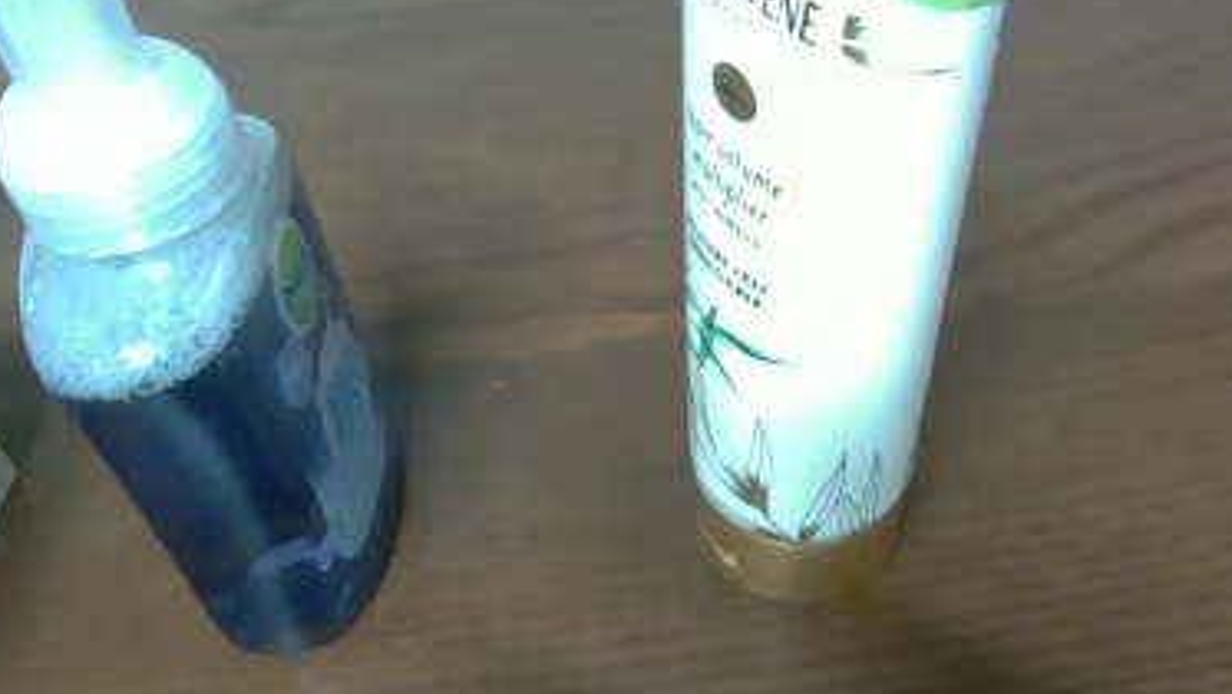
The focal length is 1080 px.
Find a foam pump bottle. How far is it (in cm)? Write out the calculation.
Position in the image: (183, 308)
Opposite edges: (22, 295), (304, 191)
Size in the image = √((304 − 22)² + (295 − 191)²) = 301 px
Physical size ≈ 5.6 cm
Depth = focal length × physical size ÷ size in the image = 1080 × 5.6 ÷ 301 = 20.1 cm
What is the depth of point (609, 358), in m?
0.31
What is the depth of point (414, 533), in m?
0.28
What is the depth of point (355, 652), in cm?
25.5
